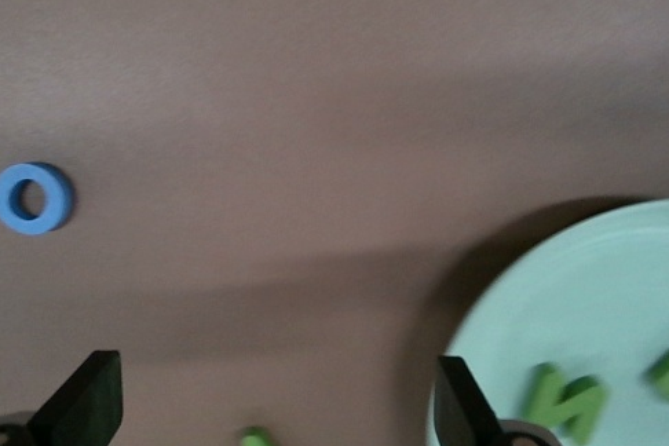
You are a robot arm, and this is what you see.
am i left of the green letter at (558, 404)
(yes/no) Yes.
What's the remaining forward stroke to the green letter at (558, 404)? 71 mm.
